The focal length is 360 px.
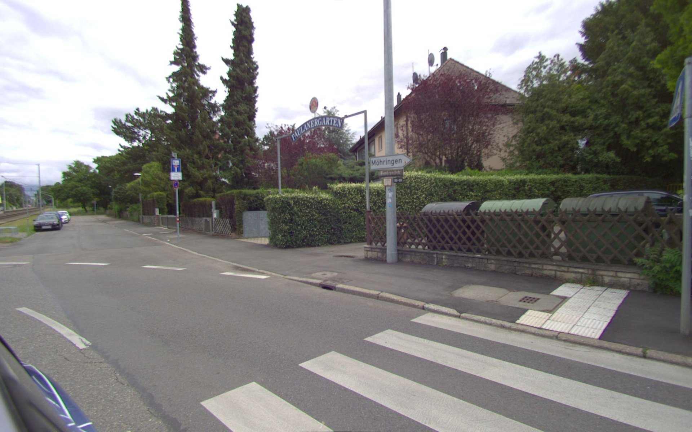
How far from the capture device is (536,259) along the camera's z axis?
664 centimetres

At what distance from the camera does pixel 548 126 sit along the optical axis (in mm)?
16618

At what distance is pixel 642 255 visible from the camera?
5.54 metres

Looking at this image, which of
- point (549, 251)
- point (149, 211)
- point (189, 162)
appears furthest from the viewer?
point (149, 211)

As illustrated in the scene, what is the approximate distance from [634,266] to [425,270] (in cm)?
346

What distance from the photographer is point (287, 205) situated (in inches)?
512

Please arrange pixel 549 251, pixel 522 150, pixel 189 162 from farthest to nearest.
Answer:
pixel 189 162 → pixel 522 150 → pixel 549 251

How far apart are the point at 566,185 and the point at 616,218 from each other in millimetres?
11473

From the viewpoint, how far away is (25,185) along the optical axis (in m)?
66.0

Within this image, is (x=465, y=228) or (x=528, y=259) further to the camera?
(x=465, y=228)

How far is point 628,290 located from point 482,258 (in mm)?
2422

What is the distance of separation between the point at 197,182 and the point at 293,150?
7.86 m

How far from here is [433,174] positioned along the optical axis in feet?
46.4

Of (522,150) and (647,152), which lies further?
(522,150)

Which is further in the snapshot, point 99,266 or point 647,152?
point 647,152

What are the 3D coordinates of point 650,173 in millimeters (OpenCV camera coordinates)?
(15306, -1975, 17749)

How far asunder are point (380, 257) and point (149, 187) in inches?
1343

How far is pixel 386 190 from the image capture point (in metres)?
13.8

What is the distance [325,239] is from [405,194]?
3543 mm

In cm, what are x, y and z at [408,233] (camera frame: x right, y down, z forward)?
(167, 45, 883)

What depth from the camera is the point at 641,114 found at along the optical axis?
15.8 metres

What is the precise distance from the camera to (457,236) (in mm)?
7884

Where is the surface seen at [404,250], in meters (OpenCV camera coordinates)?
(1.57, 0.84, 8.86)
